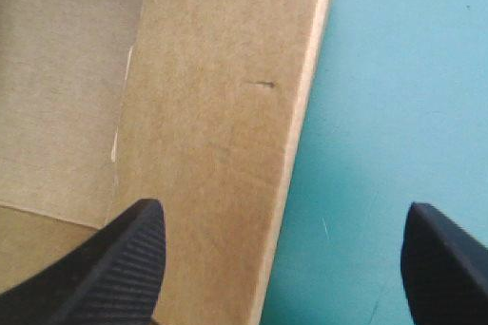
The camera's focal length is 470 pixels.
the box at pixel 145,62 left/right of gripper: left
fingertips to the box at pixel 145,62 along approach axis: 4.8 in
